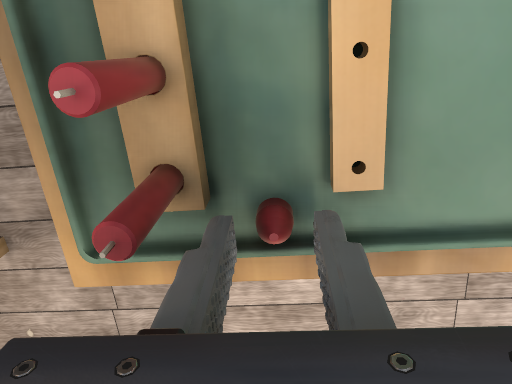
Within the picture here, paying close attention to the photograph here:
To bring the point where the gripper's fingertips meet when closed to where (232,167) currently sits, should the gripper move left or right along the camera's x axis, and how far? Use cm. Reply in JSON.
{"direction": "left", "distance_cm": 1.9}

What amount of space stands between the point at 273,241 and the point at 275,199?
24 millimetres

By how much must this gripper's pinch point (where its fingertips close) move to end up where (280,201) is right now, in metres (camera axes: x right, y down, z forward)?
(0.003, -0.014, 0.010)

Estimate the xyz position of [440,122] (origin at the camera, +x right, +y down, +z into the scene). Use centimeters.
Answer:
(8.1, -3.0, 15.9)

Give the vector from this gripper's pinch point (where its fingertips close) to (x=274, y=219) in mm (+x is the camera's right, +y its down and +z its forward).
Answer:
(0, -6, -2)

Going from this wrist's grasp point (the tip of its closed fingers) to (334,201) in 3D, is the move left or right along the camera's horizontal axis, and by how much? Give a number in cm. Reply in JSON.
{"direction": "right", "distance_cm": 3.0}

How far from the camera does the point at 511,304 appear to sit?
120.2 cm

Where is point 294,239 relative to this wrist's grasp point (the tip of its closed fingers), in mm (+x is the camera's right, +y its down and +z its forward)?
(11, 6, 20)

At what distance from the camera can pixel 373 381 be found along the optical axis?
6.1 centimetres

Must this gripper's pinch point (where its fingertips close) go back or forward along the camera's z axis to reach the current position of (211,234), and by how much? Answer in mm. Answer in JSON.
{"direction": "back", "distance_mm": 19}

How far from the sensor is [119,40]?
0.465ft

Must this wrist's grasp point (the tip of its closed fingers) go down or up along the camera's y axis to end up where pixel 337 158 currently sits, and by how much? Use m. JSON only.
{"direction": "up", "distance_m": 0.033}

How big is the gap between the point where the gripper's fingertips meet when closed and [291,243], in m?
0.02

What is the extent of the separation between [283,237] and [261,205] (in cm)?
2.1

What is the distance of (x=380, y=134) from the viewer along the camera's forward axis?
0.15m

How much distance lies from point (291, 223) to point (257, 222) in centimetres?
1.5

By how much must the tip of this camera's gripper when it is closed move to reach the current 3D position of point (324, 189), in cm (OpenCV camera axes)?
(2.5, -1.9, 1.1)

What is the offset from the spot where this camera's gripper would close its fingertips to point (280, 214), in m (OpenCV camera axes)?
(0.003, -0.008, 0.000)

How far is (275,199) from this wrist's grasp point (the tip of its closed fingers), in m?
0.02

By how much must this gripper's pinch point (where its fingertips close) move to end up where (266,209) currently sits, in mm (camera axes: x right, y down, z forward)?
(-3, -10, 4)
